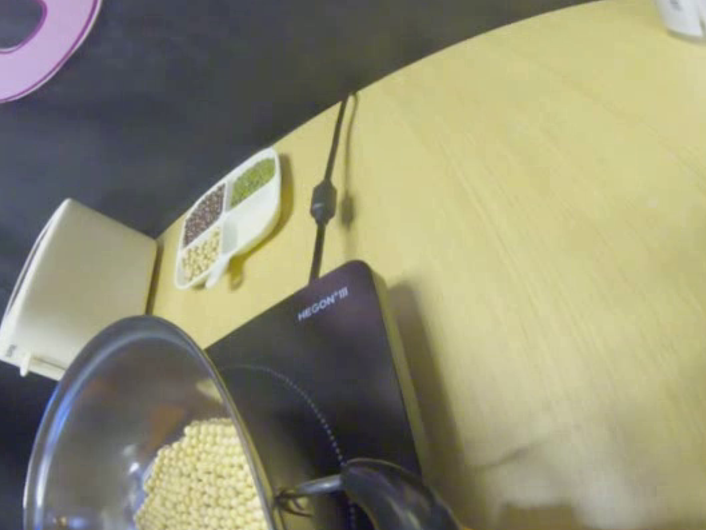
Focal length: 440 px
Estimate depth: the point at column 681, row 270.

17.7 cm

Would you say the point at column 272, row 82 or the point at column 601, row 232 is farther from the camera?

the point at column 272, row 82

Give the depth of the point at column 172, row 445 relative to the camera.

22.9 cm

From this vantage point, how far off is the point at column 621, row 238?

20.7 cm

